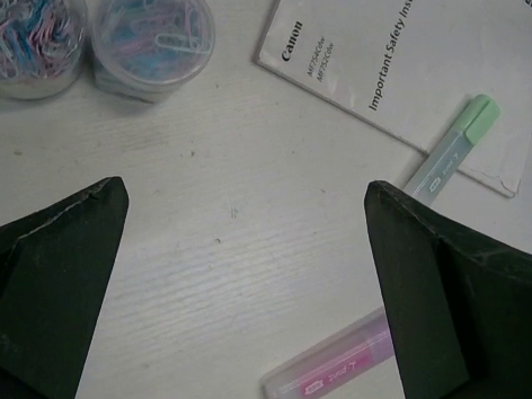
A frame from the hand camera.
Q1. To make the green highlighter near (x=479, y=115) bump the white booklet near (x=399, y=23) by a sideways shove, should the shove go leftward or rightward, as the camera sees it?
A1. Leftward.

Q2. If a divider is placed between the white booklet and the green highlighter near (x=479, y=115), on which side of it in the image does the green highlighter near (x=479, y=115) end up, right or left?
A2. Right.

Q3. Which of the white booklet or the pink highlighter near (x=354, y=349) leaves more empty space between itself and the bottom of the image?
A3. The white booklet.

Q4. A hand reaching in from which edge of the photo is more likely to knock the pink highlighter near (x=354, y=349), left or right?
A4. Right.

